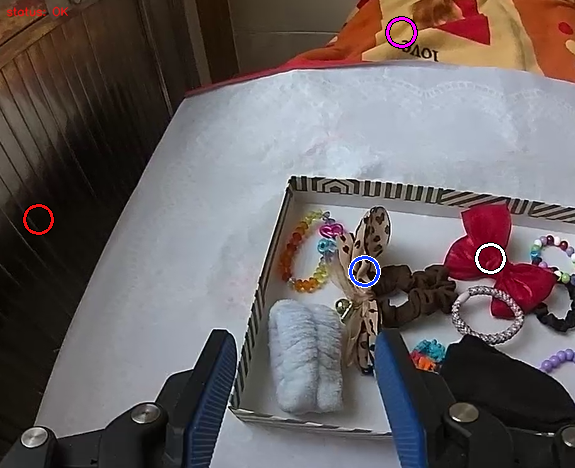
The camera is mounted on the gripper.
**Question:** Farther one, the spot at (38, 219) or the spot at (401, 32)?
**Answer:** spot at (401, 32)

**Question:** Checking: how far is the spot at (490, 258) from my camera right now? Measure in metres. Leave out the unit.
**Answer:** 0.307

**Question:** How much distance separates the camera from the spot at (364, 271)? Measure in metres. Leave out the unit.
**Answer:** 0.299

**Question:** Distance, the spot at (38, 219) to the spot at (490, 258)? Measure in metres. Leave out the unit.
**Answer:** 0.487

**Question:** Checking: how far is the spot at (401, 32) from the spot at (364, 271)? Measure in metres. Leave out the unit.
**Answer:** 0.364

